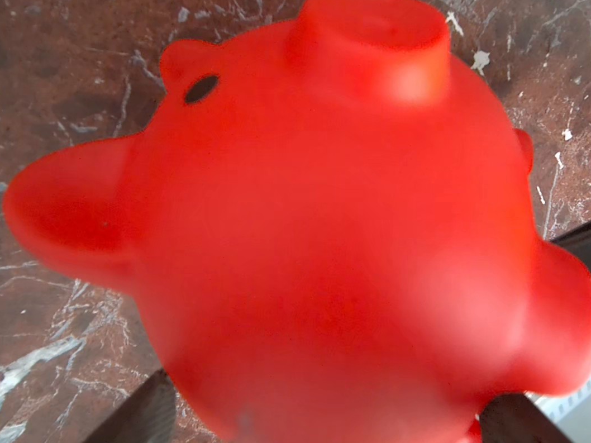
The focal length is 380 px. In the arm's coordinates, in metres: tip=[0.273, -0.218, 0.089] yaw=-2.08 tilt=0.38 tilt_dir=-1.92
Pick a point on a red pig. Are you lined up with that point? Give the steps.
Red pig: at (332, 223)
Spot straight below the gripper: (258, 230)
Gap right in the image ≈ -0.003 m
Gap up in the image ≈ 0.053 m
Image right, in the arm's axes = (cos(yaw), sin(yaw)) = (cos(-2.08), sin(-2.08)) = (-0.487, -0.873)
Image up, in the arm's axes = (-sin(yaw), cos(yaw)) = (0.873, -0.487)
Move = gap right × image right + gap up × image up = -0.003 × (-0.487, -0.873) + 0.053 × (0.873, -0.487) = (0.048, -0.023) m
Goal = tip + move = (0.273, -0.218) + (0.048, -0.023) = (0.321, -0.241) m
Length of the move = √(0.048² + (-0.023)²) = 0.053 m
Lined up (within 0.02 m)? 0.053 ≥ 0.02, so no
